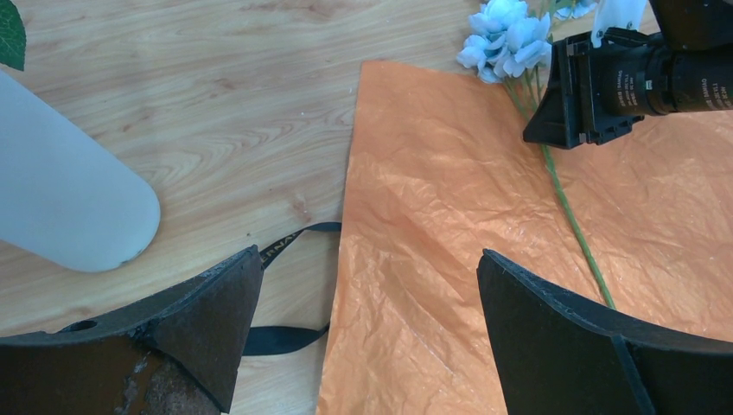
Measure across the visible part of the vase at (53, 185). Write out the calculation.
Physical size ≈ 8.9 cm
Endpoints: (10, 243), (90, 137)
Apparent size = √((90 - 10)² + (243 - 137)²) = 133 px
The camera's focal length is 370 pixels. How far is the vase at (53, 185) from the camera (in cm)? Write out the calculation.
Distance from the camera = focal length · physical size / apparent size = 370 · 8.9 / 133 = 24.8 cm
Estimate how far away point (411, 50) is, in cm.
47.4
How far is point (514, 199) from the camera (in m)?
0.404
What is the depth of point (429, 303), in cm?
34.5
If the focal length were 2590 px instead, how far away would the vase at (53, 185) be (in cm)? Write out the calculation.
Distance from the camera = focal length · physical size / apparent size = 2590 · 8.9 / 133 = 173.3 cm
